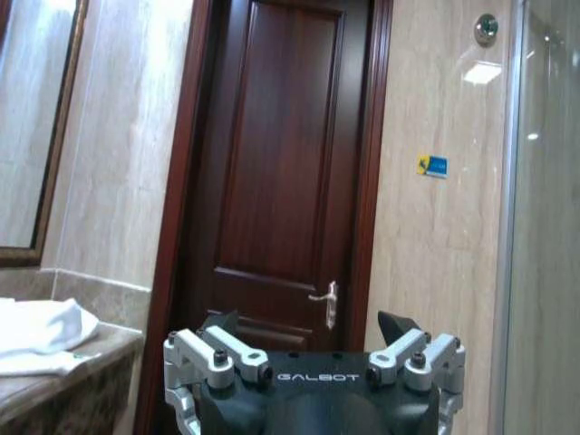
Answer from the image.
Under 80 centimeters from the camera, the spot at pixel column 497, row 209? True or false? false
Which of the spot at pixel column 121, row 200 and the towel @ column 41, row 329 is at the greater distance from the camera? the spot at pixel column 121, row 200
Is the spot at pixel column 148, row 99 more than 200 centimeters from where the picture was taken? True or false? false
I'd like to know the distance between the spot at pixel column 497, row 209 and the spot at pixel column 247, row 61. approx. 114.5 centimeters
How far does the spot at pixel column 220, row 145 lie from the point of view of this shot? approx. 129.0 centimeters
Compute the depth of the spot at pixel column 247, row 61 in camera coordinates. approx. 132.3 centimeters
